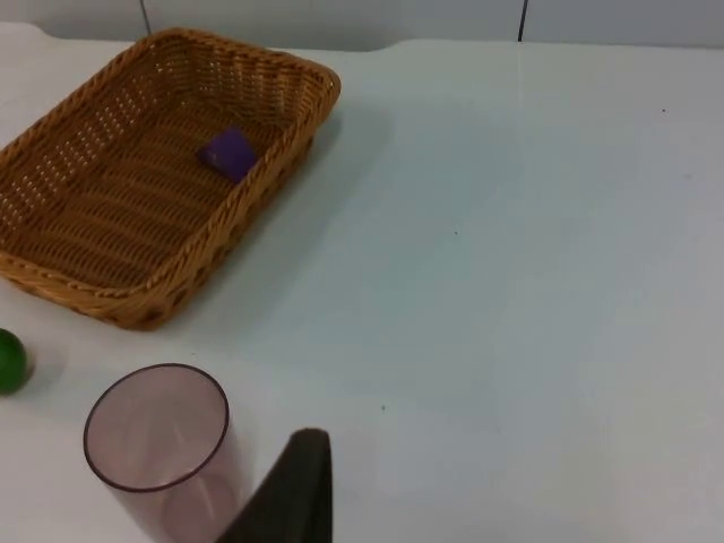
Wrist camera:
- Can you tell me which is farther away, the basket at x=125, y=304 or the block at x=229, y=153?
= block
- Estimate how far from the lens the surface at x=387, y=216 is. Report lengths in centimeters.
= 56.7
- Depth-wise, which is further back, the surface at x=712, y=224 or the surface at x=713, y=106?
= surface at x=713, y=106
